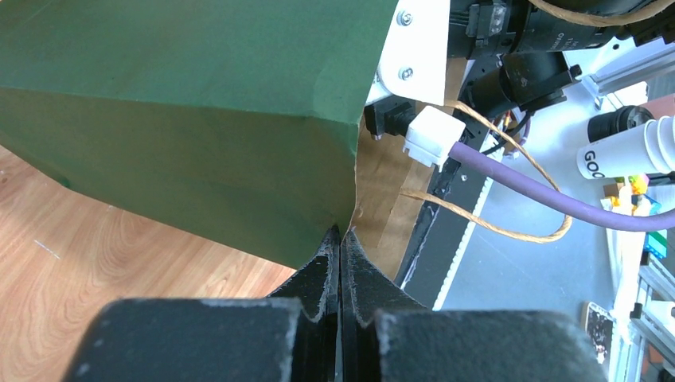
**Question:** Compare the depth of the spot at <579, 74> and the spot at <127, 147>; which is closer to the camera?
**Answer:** the spot at <127, 147>

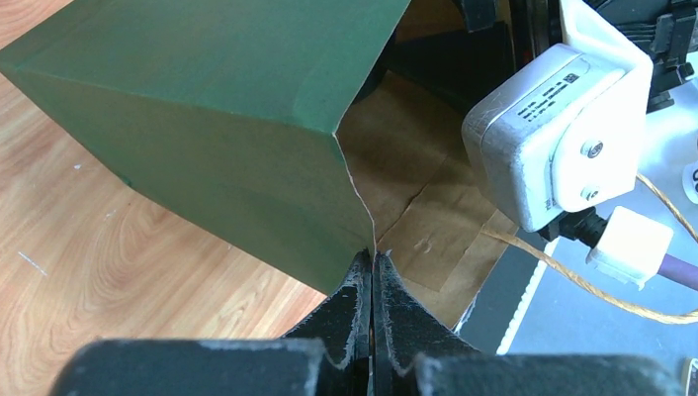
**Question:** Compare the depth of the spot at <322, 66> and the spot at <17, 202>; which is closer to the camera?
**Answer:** the spot at <322, 66>

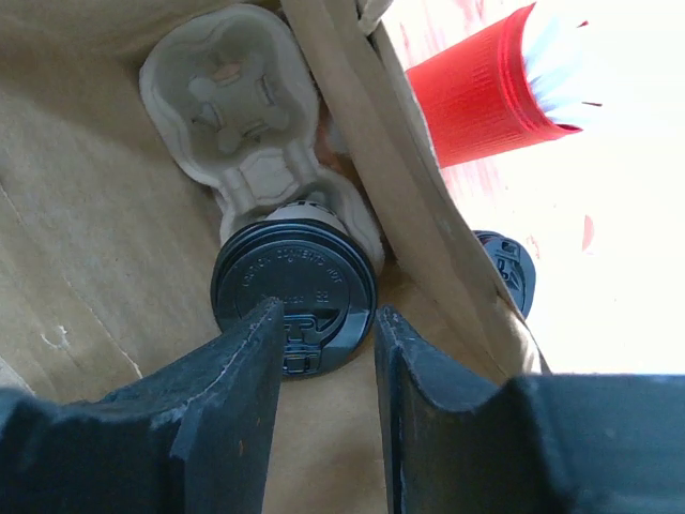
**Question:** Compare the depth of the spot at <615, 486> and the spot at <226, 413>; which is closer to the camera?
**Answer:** the spot at <615, 486>

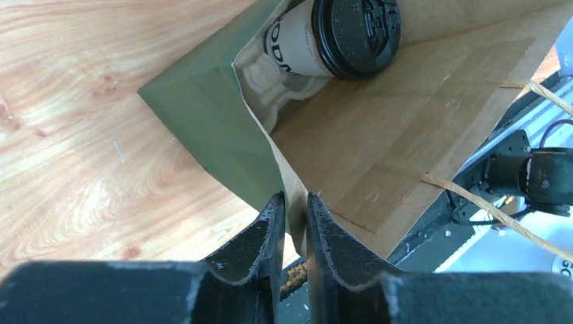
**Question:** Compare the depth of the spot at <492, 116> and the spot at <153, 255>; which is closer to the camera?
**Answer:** the spot at <492, 116>

